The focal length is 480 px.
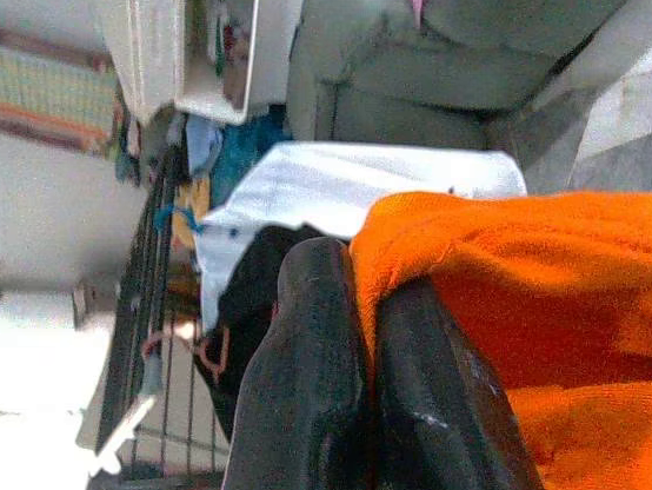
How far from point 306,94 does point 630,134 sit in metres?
0.650

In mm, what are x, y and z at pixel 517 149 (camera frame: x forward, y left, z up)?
(1142, -460, 231)

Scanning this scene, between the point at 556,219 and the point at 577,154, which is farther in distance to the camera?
the point at 577,154

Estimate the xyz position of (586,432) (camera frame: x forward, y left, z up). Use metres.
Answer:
(0.105, -0.057, -0.041)

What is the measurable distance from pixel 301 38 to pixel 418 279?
44.52 inches

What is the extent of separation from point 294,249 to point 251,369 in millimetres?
24

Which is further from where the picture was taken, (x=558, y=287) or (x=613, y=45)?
(x=613, y=45)

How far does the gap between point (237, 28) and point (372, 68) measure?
0.385 metres

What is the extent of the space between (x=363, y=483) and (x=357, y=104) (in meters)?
1.051

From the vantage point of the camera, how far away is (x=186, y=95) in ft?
3.980

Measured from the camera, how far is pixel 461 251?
78mm

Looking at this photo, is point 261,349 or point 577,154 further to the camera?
point 577,154

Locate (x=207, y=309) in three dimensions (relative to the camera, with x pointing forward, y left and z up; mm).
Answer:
(855, 213, -116)

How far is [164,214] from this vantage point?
81.7 cm

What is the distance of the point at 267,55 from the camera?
1129 millimetres

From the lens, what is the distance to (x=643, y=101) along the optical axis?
2.861 ft

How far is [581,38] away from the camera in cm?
94.5

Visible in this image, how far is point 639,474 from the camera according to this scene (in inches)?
3.95

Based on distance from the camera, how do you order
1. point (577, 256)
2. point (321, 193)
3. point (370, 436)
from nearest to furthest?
point (370, 436) < point (577, 256) < point (321, 193)

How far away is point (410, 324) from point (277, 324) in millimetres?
19

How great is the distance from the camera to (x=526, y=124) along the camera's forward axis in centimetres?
112.4

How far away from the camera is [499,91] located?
1.046 m

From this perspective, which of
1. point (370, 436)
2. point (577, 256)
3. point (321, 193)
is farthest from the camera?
point (321, 193)
